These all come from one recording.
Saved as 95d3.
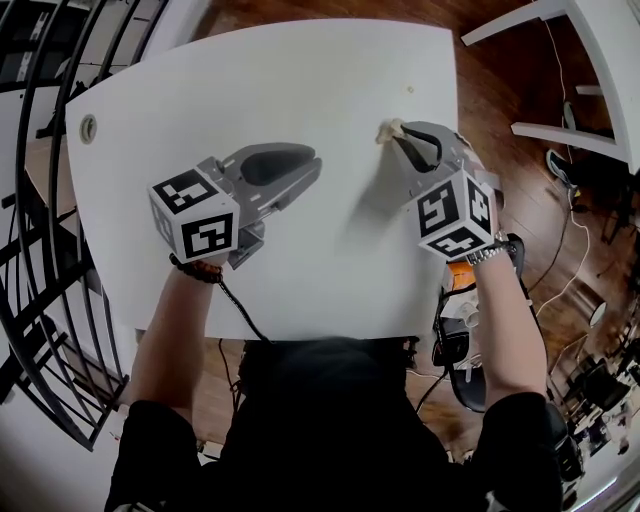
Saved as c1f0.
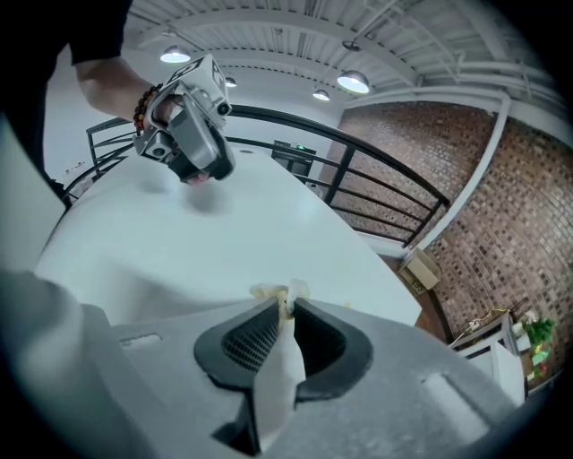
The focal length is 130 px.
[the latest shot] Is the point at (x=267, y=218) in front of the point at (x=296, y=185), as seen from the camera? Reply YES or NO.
YES
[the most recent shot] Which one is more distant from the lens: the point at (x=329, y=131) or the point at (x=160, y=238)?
It's the point at (x=329, y=131).
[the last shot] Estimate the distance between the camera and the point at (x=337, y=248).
Roughly 20.5 centimeters from the viewpoint.
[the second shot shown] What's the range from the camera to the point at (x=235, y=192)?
About 25.4 centimeters.
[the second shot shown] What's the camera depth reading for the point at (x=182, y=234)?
The point at (x=182, y=234) sits about 15.0 centimeters away.
